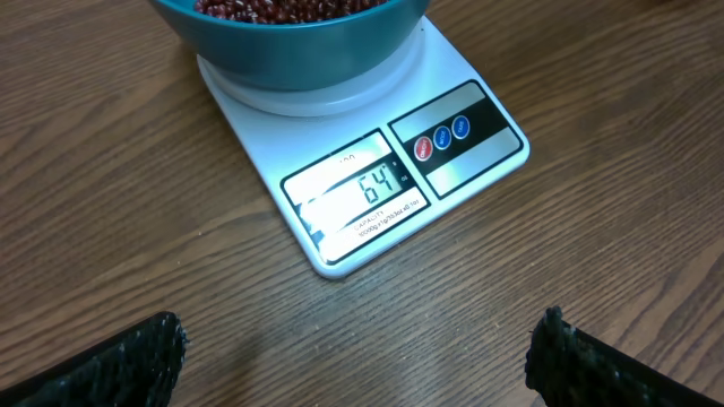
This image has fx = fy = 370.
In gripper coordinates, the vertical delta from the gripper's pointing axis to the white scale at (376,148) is 0.007 m up.
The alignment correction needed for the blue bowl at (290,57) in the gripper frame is 0.031 m left and 0.060 m up.
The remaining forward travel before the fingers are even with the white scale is 0.136 m.
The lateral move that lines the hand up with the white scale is 0.008 m right.
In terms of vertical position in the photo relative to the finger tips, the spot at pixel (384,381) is further down.
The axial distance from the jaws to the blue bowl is 0.100 m.
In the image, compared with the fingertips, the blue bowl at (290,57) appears higher.
